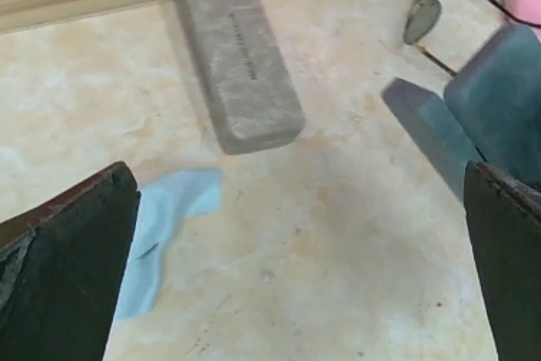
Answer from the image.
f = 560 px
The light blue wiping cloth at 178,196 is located 10.6 inches from the end effector's fingertips.
